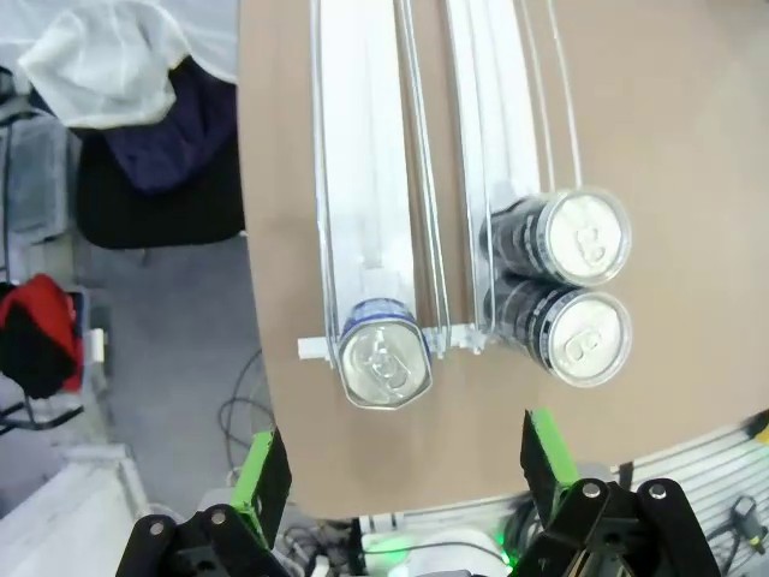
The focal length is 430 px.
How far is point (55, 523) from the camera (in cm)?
91.6
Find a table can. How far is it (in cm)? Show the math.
Position in the image: (386, 372)
Edge pixels: (339, 361), (427, 346)
Size in the image = √((427 − 339)² + (361 − 346)²) = 89 px
True size ≈ 4.7 cm
Distance from the camera = focal length × true size / size in the image = 430 × 4.7 / 89 = 22.7 cm
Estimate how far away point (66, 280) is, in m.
1.212
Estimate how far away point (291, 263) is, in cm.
35.7
